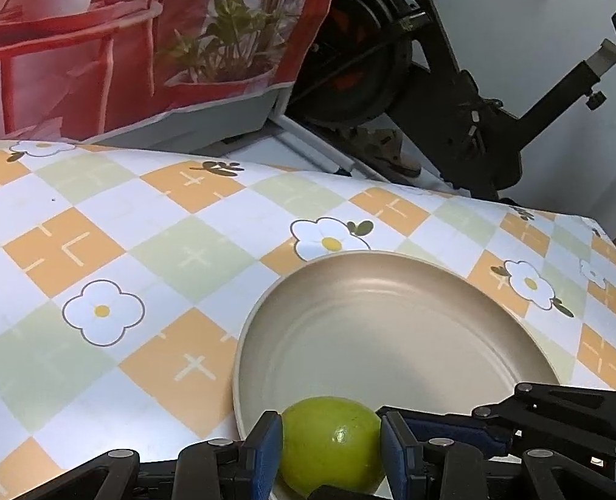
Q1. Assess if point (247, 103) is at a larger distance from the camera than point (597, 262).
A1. yes

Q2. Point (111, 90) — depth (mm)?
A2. 742mm

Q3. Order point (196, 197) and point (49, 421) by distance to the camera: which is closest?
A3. point (49, 421)

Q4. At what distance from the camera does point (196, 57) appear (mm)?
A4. 865mm

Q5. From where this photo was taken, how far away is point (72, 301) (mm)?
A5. 215mm

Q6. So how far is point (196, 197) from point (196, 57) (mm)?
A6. 688mm

